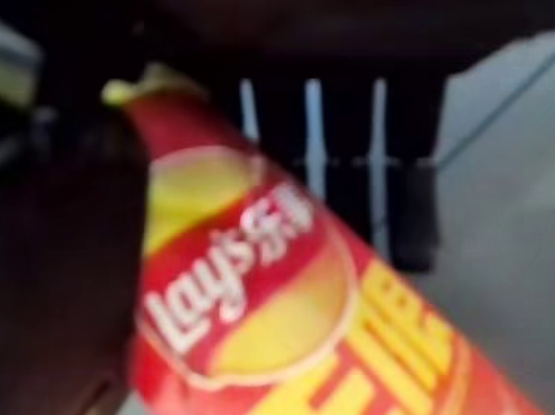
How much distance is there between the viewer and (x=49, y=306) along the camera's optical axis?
66mm

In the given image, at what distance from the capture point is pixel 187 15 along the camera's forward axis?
61mm

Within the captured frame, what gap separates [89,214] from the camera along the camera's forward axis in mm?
66

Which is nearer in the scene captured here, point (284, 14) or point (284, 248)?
point (284, 14)

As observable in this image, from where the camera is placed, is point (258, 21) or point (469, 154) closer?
point (258, 21)

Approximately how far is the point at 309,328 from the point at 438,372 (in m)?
0.026

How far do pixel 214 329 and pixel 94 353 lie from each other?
0.019 m

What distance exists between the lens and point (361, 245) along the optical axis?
93 millimetres

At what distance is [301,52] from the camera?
0.070m

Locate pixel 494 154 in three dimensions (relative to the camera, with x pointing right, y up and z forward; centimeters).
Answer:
(10.4, 2.5, 20.2)

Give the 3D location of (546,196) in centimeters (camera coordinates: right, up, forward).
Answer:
(12.4, 0.5, 19.3)

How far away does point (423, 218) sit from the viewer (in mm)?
122

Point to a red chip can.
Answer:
[304,356]

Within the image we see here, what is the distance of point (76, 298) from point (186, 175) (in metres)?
0.029

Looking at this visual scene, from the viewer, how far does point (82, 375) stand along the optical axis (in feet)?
0.248

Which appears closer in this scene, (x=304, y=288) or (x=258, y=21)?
(x=258, y=21)

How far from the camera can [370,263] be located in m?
0.090

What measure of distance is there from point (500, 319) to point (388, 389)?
5.96 inches
